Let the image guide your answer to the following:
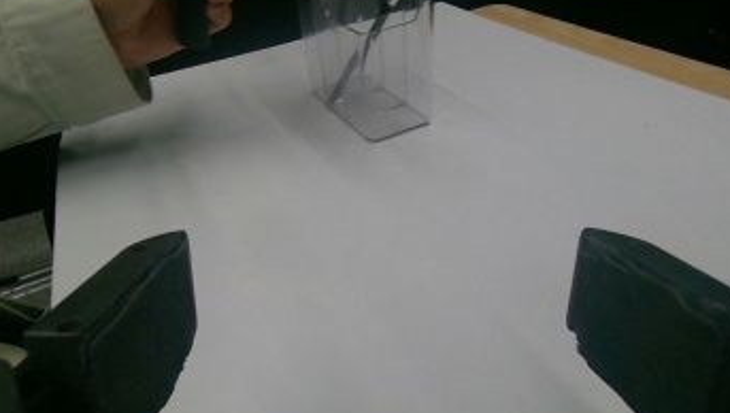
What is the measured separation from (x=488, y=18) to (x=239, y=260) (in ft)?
1.71

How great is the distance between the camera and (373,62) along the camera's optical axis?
33.9 centimetres

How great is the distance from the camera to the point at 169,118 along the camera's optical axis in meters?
0.43

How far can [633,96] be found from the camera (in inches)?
15.65

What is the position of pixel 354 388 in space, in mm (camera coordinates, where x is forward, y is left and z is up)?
(205, 5, -82)

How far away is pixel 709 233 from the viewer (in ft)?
0.88

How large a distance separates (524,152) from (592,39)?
0.30m

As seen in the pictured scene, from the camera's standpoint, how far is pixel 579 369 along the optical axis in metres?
0.21

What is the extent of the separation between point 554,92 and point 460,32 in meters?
0.18

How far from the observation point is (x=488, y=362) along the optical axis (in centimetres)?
21.1

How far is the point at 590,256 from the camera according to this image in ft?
0.28

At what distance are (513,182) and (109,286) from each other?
28.7 cm

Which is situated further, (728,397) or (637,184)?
(637,184)

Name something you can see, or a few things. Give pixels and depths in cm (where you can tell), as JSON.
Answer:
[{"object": "box", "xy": [371, 54], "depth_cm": 33.5}, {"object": "brush", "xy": [375, 26]}]

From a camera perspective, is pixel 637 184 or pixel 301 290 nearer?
pixel 301 290

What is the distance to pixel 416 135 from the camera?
376mm

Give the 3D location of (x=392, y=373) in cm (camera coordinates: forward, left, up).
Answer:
(21.0, -1.2, -7.7)

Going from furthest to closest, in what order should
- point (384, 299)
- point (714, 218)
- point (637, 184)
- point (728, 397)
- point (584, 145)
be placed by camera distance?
point (584, 145) > point (637, 184) > point (714, 218) > point (384, 299) > point (728, 397)
